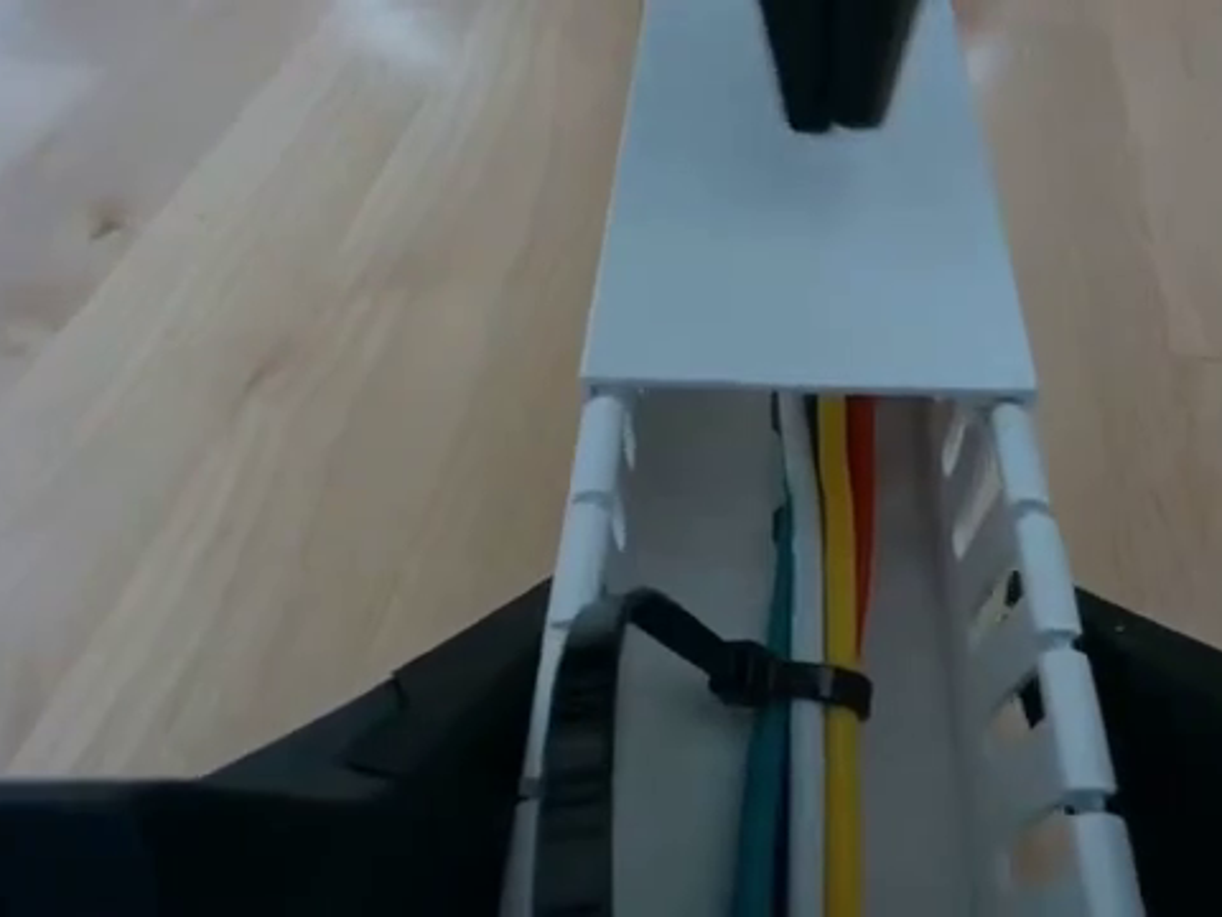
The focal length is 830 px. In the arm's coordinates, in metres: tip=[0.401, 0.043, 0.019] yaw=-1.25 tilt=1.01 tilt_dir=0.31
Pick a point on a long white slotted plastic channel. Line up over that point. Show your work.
Long white slotted plastic channel: at (1022, 564)
Going straight down, the gripper lands at: (810, 616)
Gap right in the image ≈ 0.020 m
Gap up in the image ≈ -0.006 m, after correcting for the viewing angle (in raw pixels, the point is above the landing spot)
Image right, in the arm's axes = (cos(yaw), sin(yaw)) = (cos(-1.25), sin(-1.25)) = (0.315, -0.949)
Image up, in the arm's axes = (-sin(yaw), cos(yaw)) = (0.949, 0.315)
Move = gap right × image right + gap up × image up = 0.020 × (0.315, -0.949) + (-0.006) × (0.949, 0.315) = (0.001, -0.021) m
Goal = tip + move = (0.401, 0.043) + (0.001, -0.021) = (0.402, 0.022) m
Distance to move = √(0.001² + (-0.021)²) = 0.021 m
Lined up before the move (within 0.02 m)? 0.021 ≥ 0.02, so no
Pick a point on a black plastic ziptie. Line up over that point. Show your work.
Black plastic ziptie: at (767, 676)
Going straight down, the gripper lands at: (810, 616)
Gap right in the image ≈ -0.007 m
Gap up in the image ≈ -0.007 m
Image right, in the arm's axes = (cos(yaw), sin(yaw)) = (cos(-1.25), sin(-1.25)) = (0.315, -0.949)
Image up, in the arm's axes = (-sin(yaw), cos(yaw)) = (0.949, 0.315)
Move = gap right × image right + gap up × image up = -0.007 × (0.315, -0.949) + (-0.007) × (0.949, 0.315) = (-0.009, 0.004) m
Goal = tip + move = (0.401, 0.043) + (-0.009, 0.004) = (0.392, 0.047) m
Distance to move = √((-0.009)² + 0.004²) = 0.010 m
Lined up before the move (within 0.02 m)? 0.010 < 0.02, so yes
